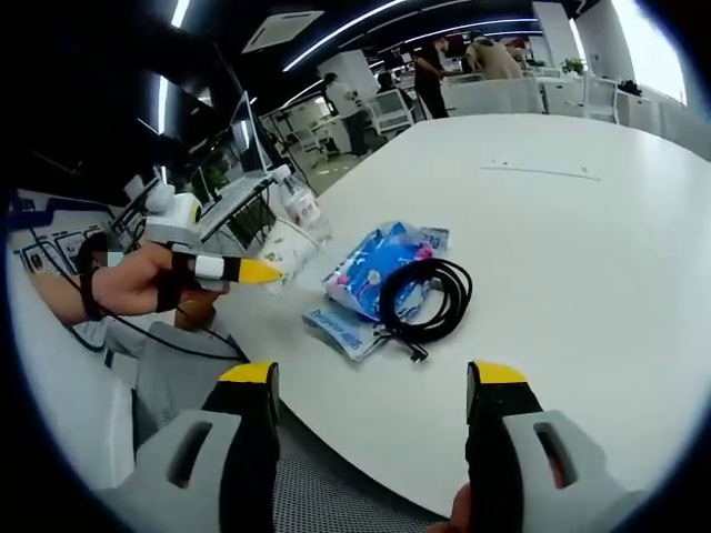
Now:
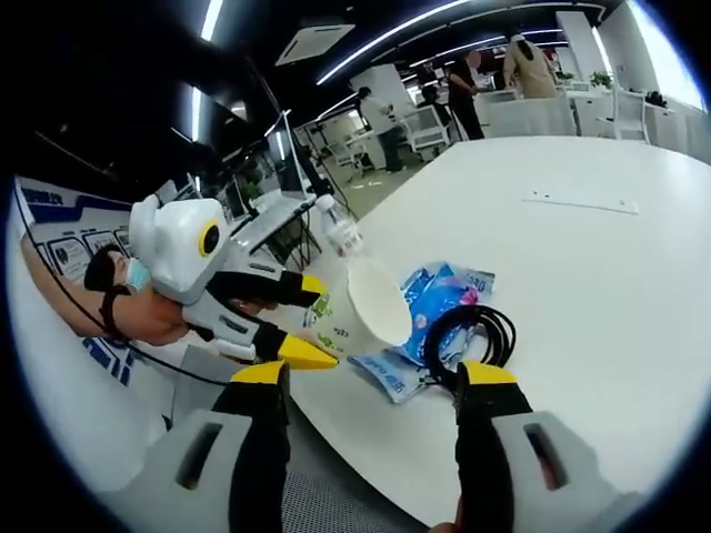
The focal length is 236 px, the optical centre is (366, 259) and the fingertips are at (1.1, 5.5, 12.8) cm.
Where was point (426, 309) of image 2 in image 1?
[378, 265]
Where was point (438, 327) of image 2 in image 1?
[392, 282]
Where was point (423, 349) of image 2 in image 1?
[378, 305]
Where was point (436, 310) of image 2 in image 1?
[389, 266]
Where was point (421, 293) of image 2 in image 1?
[374, 251]
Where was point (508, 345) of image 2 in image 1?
[465, 296]
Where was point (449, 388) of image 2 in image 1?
[406, 341]
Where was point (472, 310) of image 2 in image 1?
[427, 265]
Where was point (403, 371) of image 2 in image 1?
[359, 328]
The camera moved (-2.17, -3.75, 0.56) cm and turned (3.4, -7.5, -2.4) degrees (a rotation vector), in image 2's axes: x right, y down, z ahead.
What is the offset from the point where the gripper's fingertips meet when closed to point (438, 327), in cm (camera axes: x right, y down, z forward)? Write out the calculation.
Same point in image 1: (392, 282)
Lens distortion: too large to triangulate
Depth ≈ 27.3 cm
Right of the camera ≈ 8.9 cm
Down from the camera ≈ 8.3 cm
Offset = (right, down, depth) - fingertips = (8.9, 8.3, 27.3) - (1.1, 5.5, 12.8) = (7.8, 2.8, 14.5) cm
Between the fingers? no
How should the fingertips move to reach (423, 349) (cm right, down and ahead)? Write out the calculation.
Same point in image 1: (378, 305)
Lens distortion: too large to triangulate
Depth ≈ 26.5 cm
Right of the camera ≈ 7.0 cm
Down from the camera ≈ 10.9 cm
Offset = (right, down, depth) - fingertips = (7.0, 10.9, 26.5) - (1.1, 5.5, 12.8) = (5.9, 5.4, 13.7) cm
Between the fingers? no
